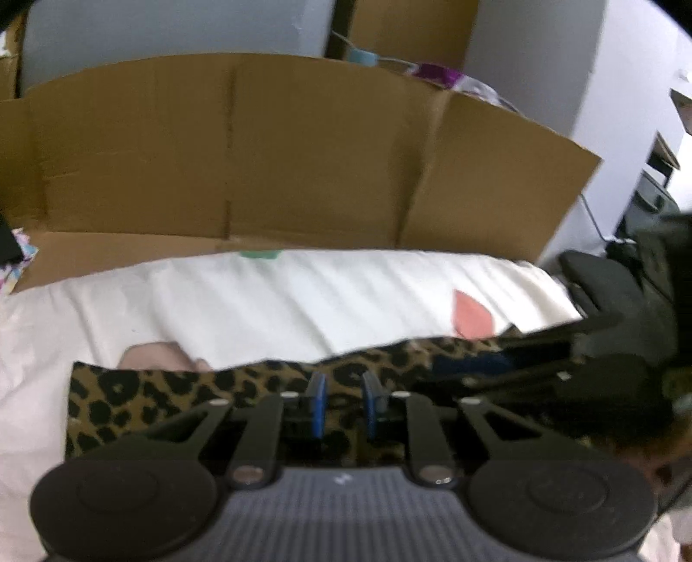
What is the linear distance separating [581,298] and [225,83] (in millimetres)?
480

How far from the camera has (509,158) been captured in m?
0.276

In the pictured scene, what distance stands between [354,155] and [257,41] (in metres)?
0.179

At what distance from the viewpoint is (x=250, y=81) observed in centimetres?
23.4

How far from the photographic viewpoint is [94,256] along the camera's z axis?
0.278 m

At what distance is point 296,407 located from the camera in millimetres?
96

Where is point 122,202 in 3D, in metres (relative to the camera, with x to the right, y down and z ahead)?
(-0.263, -0.118, 0.294)

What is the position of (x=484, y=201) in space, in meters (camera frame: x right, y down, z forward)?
(0.155, -0.112, 0.318)

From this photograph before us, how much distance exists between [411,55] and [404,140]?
35.0 cm

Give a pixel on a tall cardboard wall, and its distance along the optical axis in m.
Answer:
(302, 151), 0.287 m

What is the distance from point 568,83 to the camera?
27.2cm

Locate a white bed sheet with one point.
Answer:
[302,294]

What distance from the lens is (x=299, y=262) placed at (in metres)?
0.286

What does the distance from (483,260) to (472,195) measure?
0.253ft

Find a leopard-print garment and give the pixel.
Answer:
(151, 397)

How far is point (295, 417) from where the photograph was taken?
3.58 inches

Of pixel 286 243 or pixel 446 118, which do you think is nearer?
pixel 446 118

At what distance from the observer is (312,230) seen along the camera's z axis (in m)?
0.345

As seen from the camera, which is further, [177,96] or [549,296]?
[549,296]

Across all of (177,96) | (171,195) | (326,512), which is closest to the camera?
(326,512)
